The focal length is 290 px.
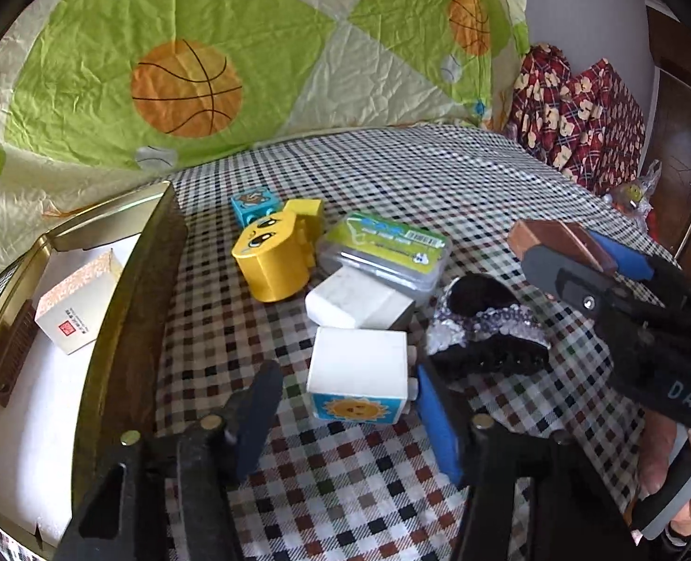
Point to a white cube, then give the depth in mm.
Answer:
(358,371), 106 mm

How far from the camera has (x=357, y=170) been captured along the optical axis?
12.92 inches

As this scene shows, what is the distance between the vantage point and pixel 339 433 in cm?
11.6

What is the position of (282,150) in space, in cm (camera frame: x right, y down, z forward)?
(-9.6, -20.1, 40.2)

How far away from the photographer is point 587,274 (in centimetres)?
8.1

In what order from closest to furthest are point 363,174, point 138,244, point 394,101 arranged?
point 138,244 < point 363,174 < point 394,101

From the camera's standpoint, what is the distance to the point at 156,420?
0.369 feet

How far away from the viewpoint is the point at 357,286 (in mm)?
155

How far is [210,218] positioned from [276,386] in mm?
214

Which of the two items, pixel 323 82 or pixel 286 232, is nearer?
pixel 286 232

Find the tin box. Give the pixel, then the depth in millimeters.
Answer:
(129, 273), 125 millimeters

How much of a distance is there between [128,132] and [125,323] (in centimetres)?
33.6

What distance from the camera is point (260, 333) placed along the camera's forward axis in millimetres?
157

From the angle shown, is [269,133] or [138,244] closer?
[138,244]

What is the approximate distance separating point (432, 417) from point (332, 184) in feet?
0.879

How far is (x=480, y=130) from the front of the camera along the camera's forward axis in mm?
497

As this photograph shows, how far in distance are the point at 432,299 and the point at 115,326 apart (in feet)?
0.587

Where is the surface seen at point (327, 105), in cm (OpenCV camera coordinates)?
(-2.8, -28.6, 40.3)

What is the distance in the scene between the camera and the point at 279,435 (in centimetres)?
11.4
